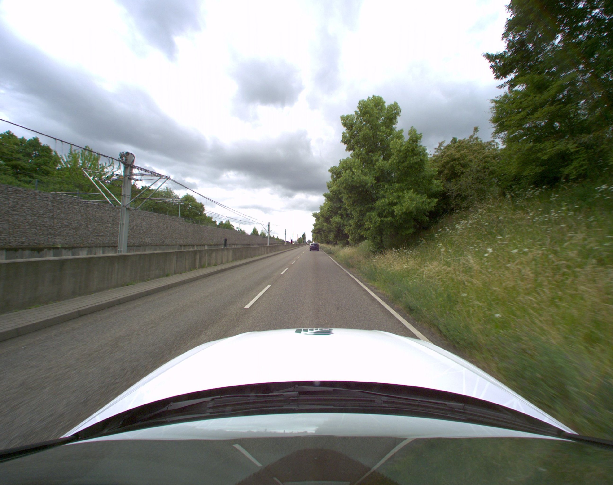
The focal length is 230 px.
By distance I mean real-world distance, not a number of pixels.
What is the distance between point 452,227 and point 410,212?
3.05 metres

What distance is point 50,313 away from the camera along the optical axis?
4.67 meters

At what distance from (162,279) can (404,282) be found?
8624 mm

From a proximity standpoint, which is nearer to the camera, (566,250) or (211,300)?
(566,250)

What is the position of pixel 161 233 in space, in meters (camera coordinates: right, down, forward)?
(-15.33, -0.79, 23.50)

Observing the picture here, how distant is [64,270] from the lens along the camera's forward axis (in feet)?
18.3

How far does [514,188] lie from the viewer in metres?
10.6

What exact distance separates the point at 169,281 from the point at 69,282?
2.89 metres

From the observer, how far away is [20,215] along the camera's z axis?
40.3ft

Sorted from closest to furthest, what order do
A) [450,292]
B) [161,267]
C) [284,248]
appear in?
[450,292], [161,267], [284,248]

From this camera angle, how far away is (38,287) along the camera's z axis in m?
5.06

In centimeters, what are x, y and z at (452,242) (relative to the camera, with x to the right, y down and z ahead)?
(620, 4, 1003)

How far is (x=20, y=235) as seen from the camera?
479 inches

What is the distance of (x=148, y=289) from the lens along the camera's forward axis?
715 cm

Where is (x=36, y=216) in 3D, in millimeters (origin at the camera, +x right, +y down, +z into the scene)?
(-15481, -1356, 12942)

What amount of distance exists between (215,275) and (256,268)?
334cm

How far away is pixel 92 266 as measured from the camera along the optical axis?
6.30m

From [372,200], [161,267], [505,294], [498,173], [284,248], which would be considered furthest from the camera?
[284,248]

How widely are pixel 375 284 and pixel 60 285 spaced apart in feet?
28.5

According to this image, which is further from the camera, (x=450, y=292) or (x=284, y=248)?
(x=284, y=248)

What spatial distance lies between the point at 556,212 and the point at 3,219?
23.5m

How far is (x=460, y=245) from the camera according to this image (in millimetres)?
8079

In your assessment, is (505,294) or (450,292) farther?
(450,292)
